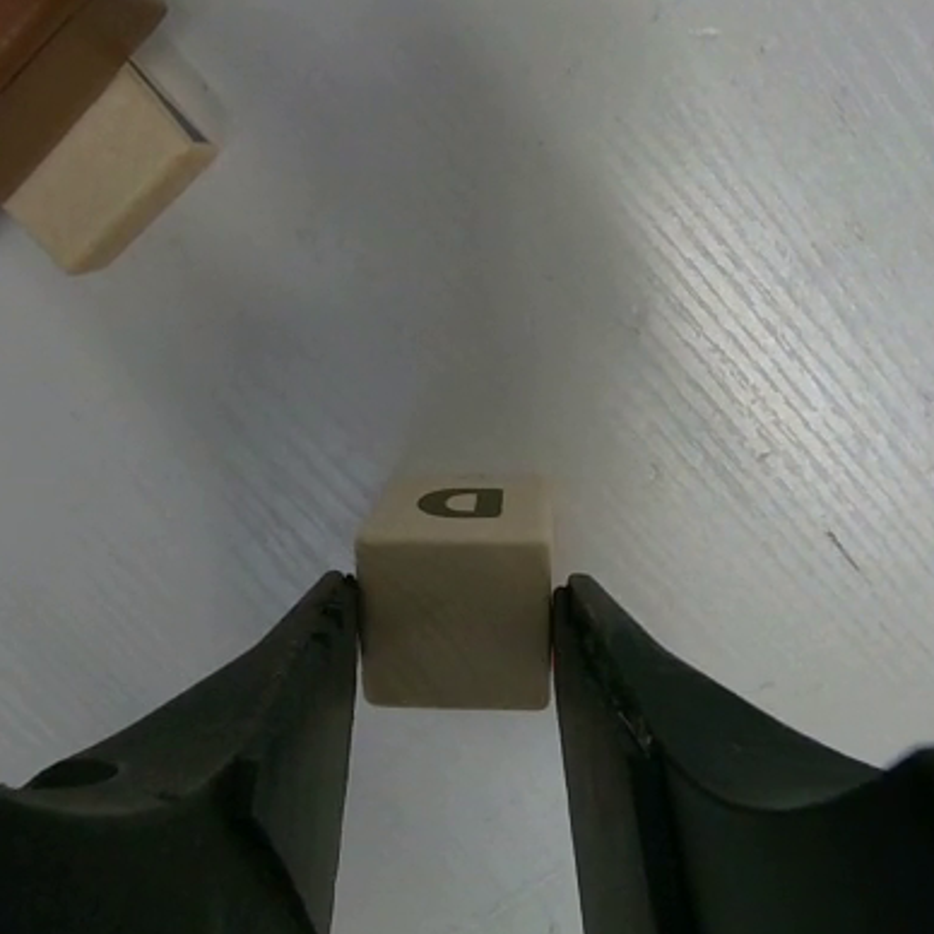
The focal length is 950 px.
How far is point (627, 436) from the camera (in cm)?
16.6
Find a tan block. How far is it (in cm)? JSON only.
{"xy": [131, 157], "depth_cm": 14.5}
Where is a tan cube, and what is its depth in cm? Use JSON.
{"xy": [451, 547], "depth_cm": 13.7}
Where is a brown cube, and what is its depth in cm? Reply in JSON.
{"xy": [56, 13], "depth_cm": 11.5}
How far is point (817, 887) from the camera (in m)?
0.048
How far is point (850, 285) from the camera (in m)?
0.156
